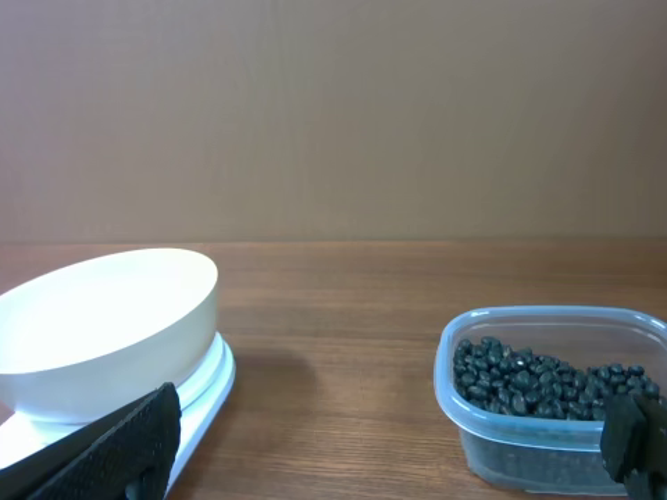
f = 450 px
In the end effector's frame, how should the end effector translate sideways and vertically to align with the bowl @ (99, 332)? 0.248 m to the left, then 0.144 m down
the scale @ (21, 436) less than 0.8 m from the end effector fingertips yes
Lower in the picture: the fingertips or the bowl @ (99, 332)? the fingertips
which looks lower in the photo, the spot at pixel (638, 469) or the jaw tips the spot at pixel (638, 469)
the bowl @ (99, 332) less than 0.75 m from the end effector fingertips yes
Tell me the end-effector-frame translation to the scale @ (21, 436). 0.267 m to the left, then 0.180 m down, then 0.158 m forward
